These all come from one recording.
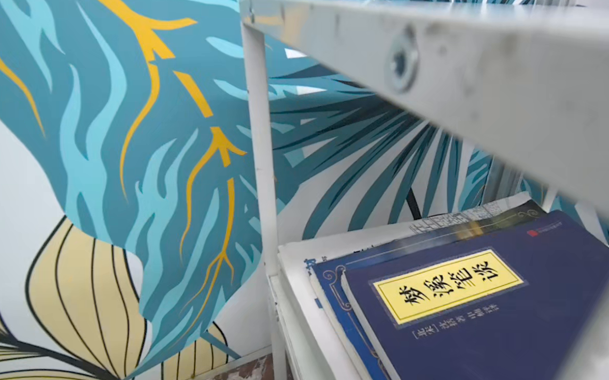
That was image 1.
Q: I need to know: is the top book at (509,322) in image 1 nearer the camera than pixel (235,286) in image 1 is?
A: Yes
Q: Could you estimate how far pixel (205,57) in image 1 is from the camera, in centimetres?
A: Around 30.4 centimetres.
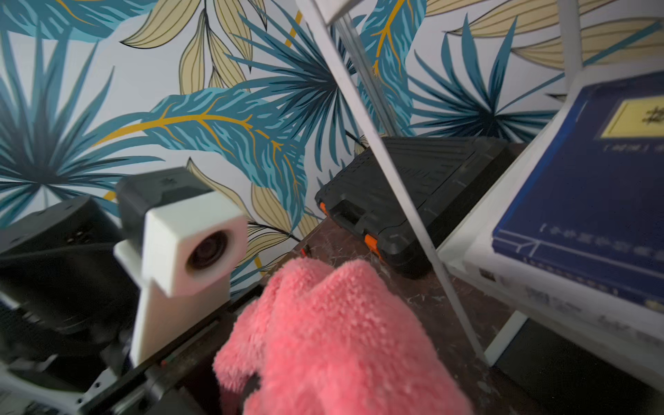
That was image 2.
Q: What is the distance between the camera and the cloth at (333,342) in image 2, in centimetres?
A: Looks like 6.3 centimetres.
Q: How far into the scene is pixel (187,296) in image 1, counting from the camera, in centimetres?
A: I'd estimate 37.3 centimetres.
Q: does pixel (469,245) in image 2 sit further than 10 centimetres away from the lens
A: Yes
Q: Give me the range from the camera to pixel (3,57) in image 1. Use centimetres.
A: It's roughly 25.3 centimetres from the lens.
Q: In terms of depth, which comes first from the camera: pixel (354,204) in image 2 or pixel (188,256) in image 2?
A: That would be pixel (188,256) in image 2.
